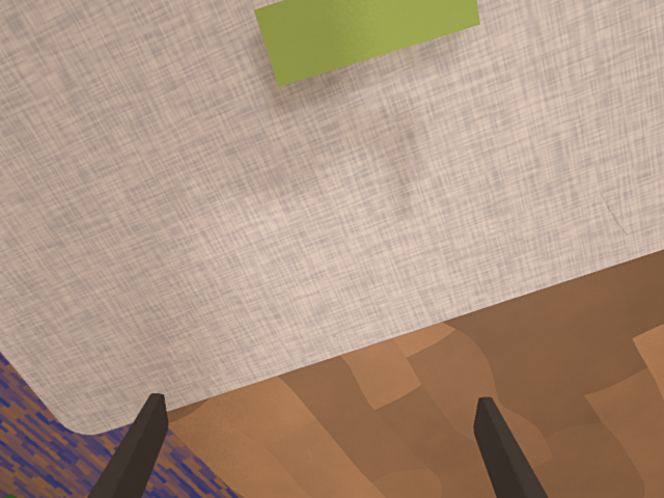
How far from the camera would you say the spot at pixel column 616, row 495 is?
27.7 cm
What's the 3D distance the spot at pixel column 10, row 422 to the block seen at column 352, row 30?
132.0 cm
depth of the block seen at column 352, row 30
15.8 cm
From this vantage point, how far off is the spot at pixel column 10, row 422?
112.3 cm
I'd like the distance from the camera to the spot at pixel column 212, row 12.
17.3 cm
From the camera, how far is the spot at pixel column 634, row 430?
25.6 cm
